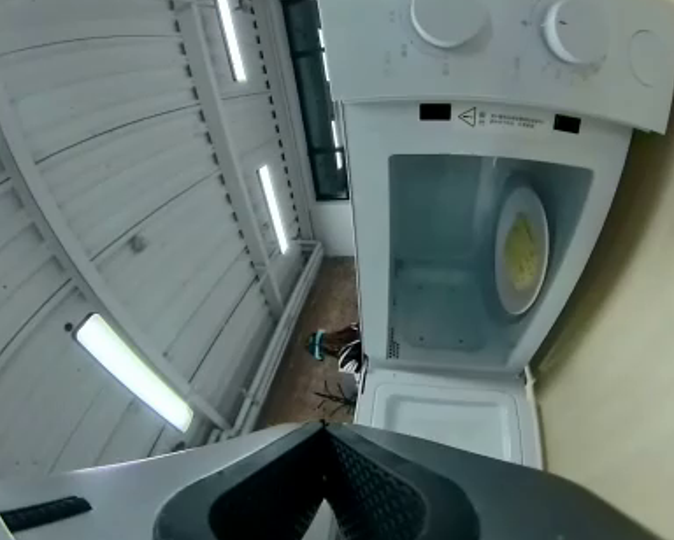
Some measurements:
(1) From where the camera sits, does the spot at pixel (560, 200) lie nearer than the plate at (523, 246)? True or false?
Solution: true
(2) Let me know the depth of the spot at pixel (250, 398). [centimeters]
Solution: roughly 263.9 centimeters
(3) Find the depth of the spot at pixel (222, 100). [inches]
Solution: roughly 98.6 inches
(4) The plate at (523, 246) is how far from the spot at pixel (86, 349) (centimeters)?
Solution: roughly 180.1 centimeters
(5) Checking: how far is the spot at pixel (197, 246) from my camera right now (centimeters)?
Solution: roughly 234.1 centimeters
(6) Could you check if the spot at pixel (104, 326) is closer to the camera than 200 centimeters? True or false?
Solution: true
